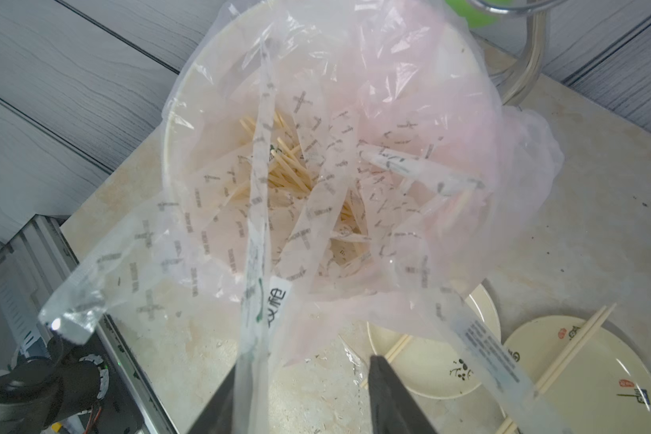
The separation between the fingertips and the bin located at 170,131 measures 6 inches.
